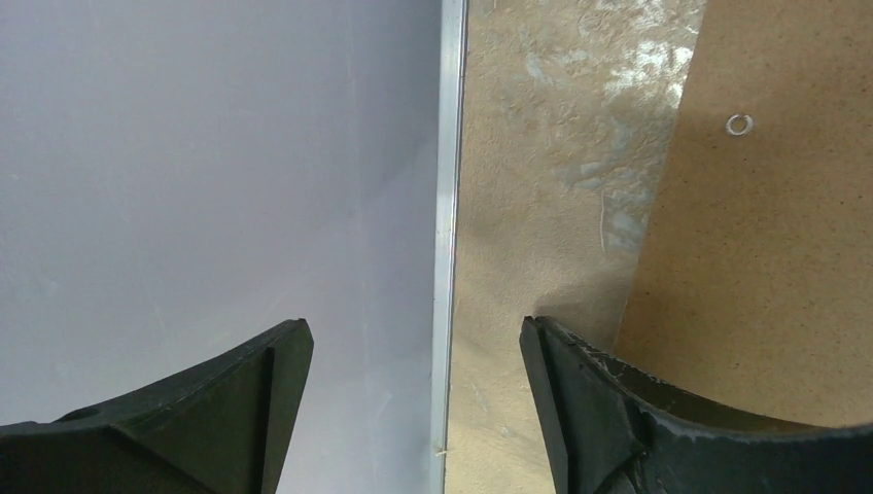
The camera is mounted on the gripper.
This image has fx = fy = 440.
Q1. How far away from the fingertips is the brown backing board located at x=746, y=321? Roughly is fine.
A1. Approximately 9 cm

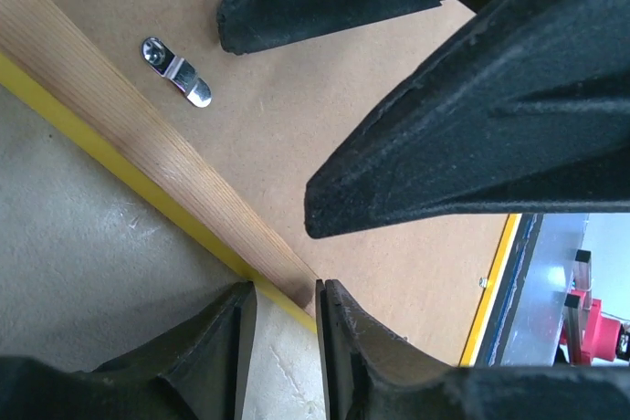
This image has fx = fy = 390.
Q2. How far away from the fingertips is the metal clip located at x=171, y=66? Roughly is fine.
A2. Approximately 8 cm

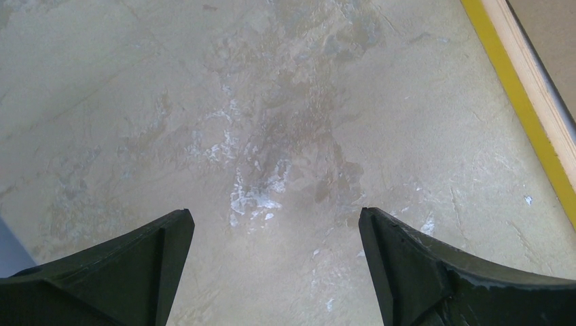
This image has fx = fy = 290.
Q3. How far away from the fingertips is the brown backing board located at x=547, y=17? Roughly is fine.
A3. Approximately 26 cm

